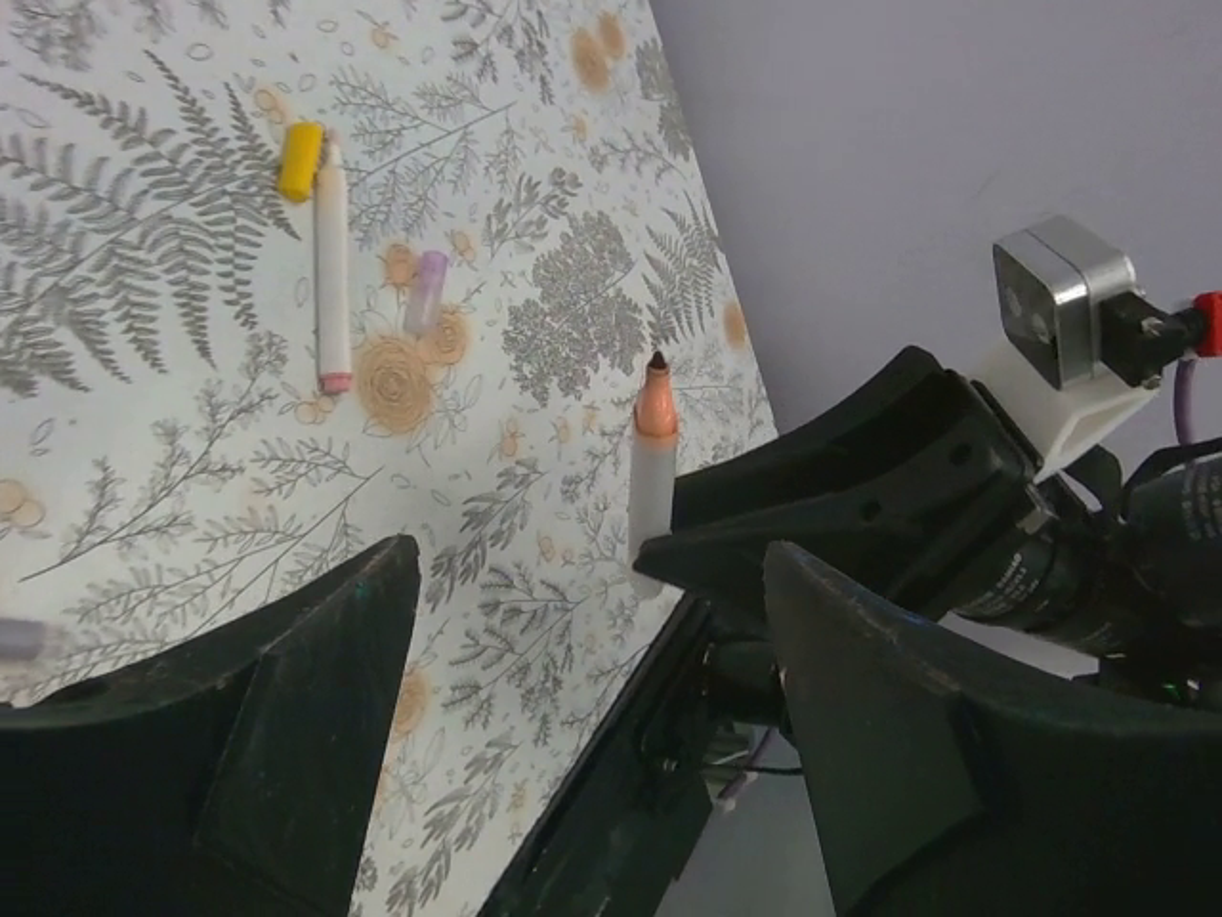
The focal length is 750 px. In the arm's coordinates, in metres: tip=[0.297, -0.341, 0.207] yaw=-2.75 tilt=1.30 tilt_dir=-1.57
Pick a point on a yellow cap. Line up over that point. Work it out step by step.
Yellow cap: pixel (302, 144)
Spot straight below the gripper: (156, 582)
Error right in the picture ≈ 0.026 m
Error up in the picture ≈ 0.175 m
Picture right, in the arm's axes = (cos(yaw), sin(yaw)) = (cos(-2.75), sin(-2.75)) = (-0.924, -0.382)
Picture up, in the arm's axes = (-sin(yaw), cos(yaw)) = (0.382, -0.924)
Move = error right · picture right + error up · picture up = 0.026 · (-0.924, -0.382) + 0.175 · (0.382, -0.924) = (0.043, -0.172) m
Goal = tip + move = (0.297, -0.341) + (0.043, -0.172) = (0.340, -0.513) m
Distance to move = √(0.043² + (-0.172)²) = 0.177 m
Already lined up (within 0.02 m)? 0.177 ≥ 0.02, so no
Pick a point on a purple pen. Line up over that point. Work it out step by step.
Purple pen: pixel (422, 316)
Spot straight below the gripper: (156, 582)
Error right in the picture ≈ 0.094 m
Error up in the picture ≈ 0.126 m
Picture right, in the arm's axes = (cos(yaw), sin(yaw)) = (cos(-2.75), sin(-2.75)) = (-0.924, -0.382)
Picture up, in the arm's axes = (-sin(yaw), cos(yaw)) = (0.382, -0.924)
Move = error right · picture right + error up · picture up = 0.094 · (-0.924, -0.382) + 0.126 · (0.382, -0.924) = (-0.039, -0.152) m
Goal = tip + move = (0.297, -0.341) + (-0.039, -0.152) = (0.258, -0.493) m
Distance to move = √((-0.039)² + (-0.152)²) = 0.157 m
Already lined up (within 0.02 m)? 0.157 ≥ 0.02, so no
